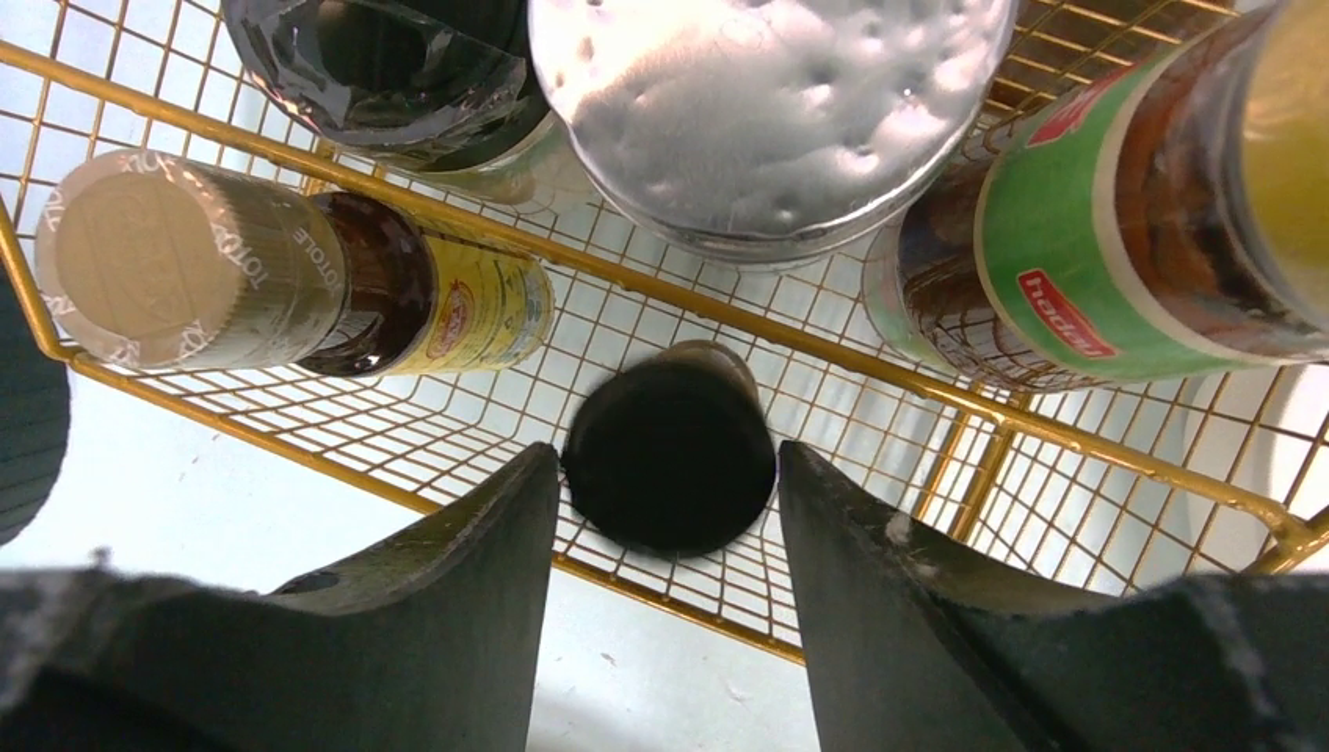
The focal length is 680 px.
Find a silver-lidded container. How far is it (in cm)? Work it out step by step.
Position in the image: (768, 116)
Edges: (571, 133), (966, 133)
Apparent size = 966 - 571 = 395 px
Real size ~ 4.6 cm
Depth = focal length * real size / apparent size = 680 * 4.6 / 395 = 7.9 cm
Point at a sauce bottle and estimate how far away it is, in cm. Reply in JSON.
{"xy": [1105, 257], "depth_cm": 7.0}
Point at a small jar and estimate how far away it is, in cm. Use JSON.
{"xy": [403, 77], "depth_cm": 12.0}
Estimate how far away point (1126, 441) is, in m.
0.251
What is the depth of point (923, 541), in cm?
9.0
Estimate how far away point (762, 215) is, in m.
0.080
